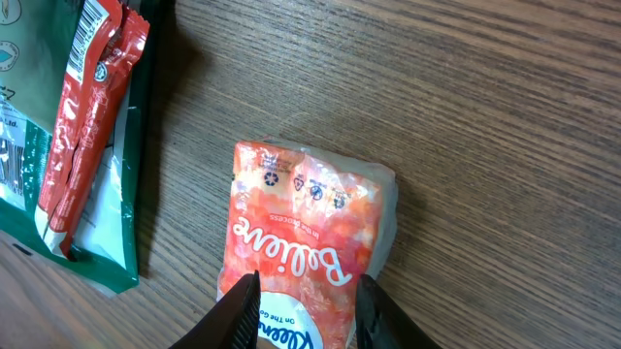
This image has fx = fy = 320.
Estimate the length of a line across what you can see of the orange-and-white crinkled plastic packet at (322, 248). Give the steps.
Actual span ≈ 5.7 cm
Edge pixels: (227, 237), (386, 257)
Span in pixels = sqrt((386 - 227)^2 + (257 - 237)^2) = 160 px
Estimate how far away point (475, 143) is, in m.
0.102
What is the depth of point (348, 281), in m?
0.098
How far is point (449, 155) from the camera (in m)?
0.105
